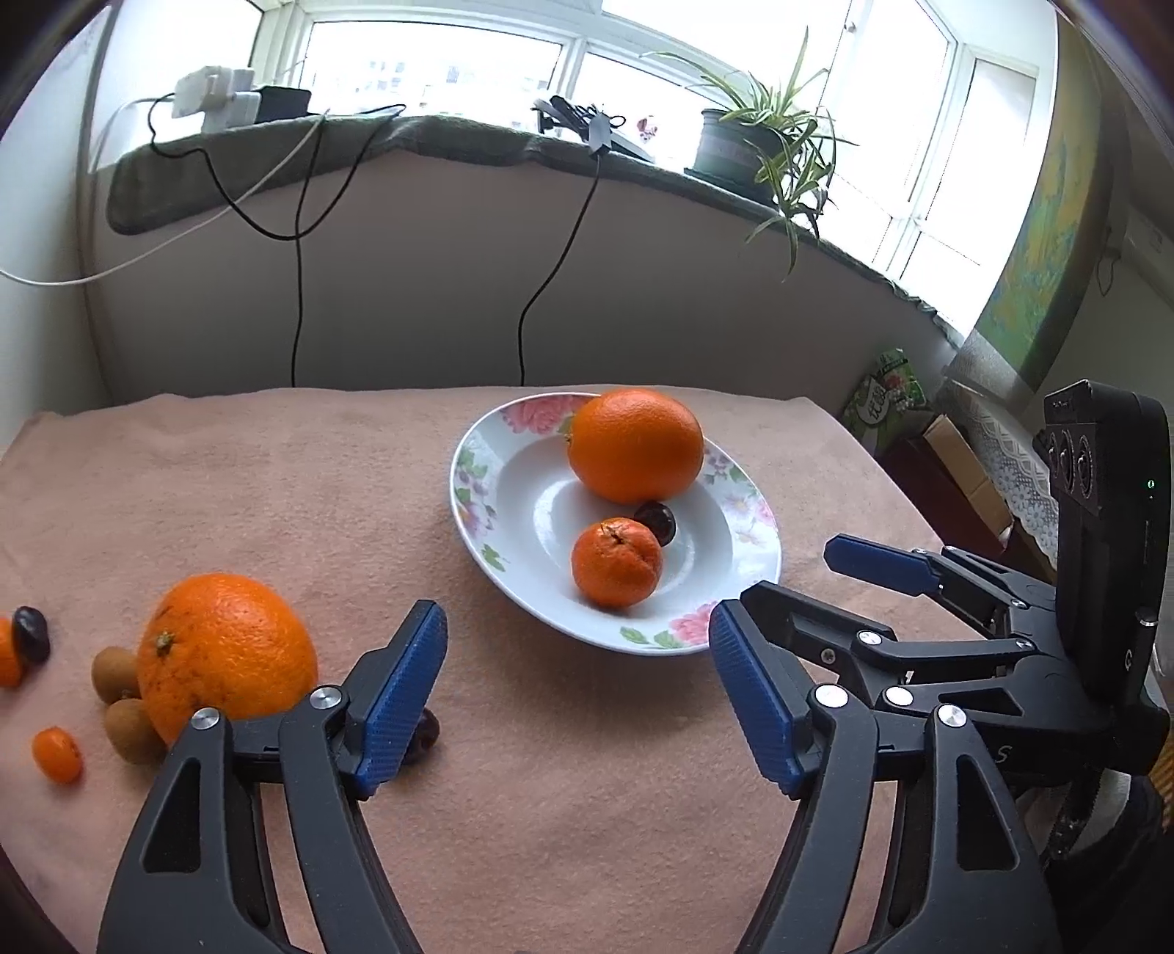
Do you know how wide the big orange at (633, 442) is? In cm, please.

~7.3 cm

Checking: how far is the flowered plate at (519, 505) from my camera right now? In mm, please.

~231 mm

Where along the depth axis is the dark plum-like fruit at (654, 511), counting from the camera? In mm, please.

~233 mm

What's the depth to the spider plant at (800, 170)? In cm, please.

~34.7 cm

